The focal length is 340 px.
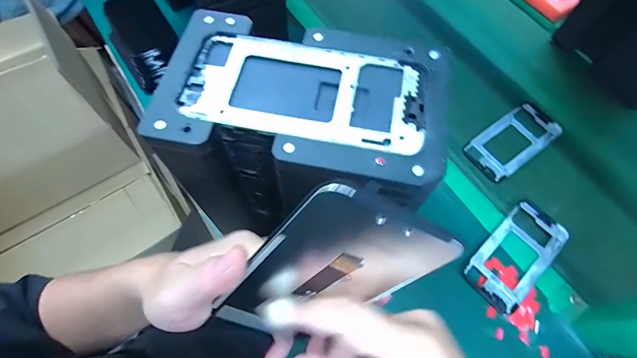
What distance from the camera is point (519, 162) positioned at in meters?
0.530

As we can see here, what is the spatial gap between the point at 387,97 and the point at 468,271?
307 mm

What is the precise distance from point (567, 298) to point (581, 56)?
429 mm

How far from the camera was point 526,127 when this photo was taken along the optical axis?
55.2cm

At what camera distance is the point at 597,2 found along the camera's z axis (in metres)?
0.553

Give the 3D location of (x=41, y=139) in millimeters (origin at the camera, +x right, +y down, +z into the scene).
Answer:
(-480, -69, 598)

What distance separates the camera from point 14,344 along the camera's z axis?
0.893ft

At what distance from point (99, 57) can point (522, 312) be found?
1.230 m

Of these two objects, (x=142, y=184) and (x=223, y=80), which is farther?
(x=142, y=184)

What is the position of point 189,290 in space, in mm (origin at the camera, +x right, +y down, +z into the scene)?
(-69, 60, 184)

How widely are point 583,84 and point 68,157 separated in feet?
3.168

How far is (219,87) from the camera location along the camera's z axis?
22.8cm

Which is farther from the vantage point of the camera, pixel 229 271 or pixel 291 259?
pixel 291 259

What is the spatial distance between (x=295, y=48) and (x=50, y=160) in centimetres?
64.2

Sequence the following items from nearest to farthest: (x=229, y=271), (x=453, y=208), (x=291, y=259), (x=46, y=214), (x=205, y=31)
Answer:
(x=229, y=271)
(x=291, y=259)
(x=205, y=31)
(x=453, y=208)
(x=46, y=214)

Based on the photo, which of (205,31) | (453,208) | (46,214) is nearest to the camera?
(205,31)

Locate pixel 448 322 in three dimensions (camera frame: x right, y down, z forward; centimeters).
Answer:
(16.1, 17.7, 42.5)

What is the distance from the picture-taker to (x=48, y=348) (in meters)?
0.287

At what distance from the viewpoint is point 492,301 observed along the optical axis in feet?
1.401

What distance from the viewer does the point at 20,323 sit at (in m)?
0.297

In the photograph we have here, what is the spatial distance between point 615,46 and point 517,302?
467 millimetres

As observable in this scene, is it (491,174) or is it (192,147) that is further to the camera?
(491,174)

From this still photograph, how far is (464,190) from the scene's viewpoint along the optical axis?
1.586 ft
